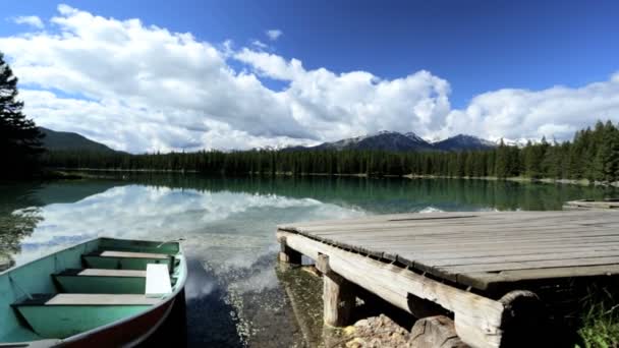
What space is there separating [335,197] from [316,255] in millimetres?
27809

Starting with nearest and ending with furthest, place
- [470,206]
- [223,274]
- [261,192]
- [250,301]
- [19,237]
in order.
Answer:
[250,301] < [223,274] < [19,237] < [470,206] < [261,192]

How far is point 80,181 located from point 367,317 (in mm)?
67864

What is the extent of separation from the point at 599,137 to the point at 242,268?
301 feet

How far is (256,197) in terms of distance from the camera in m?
34.5

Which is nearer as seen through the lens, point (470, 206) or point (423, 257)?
point (423, 257)

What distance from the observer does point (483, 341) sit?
284 centimetres

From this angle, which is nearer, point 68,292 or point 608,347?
point 608,347

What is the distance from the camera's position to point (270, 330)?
631 centimetres

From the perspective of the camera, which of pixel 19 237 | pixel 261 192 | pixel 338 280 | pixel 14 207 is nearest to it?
pixel 338 280

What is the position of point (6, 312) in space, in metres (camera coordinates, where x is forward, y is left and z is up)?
(4.54, 4.24, -1.95)

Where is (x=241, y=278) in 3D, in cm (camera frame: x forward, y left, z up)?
(946, 197, -304)

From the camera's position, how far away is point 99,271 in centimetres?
655

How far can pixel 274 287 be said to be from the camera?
8.69 meters

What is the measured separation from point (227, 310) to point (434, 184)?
7187cm

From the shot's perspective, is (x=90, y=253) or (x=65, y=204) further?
(x=65, y=204)

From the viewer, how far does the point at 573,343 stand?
3.12m

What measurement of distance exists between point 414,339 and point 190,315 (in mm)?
5162

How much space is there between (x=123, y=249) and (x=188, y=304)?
2818 mm

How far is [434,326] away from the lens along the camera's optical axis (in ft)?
11.2

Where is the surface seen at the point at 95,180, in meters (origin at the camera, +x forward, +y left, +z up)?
(64.94, 42.90, -1.32)

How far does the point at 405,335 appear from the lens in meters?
5.38

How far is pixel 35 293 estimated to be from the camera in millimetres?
5441
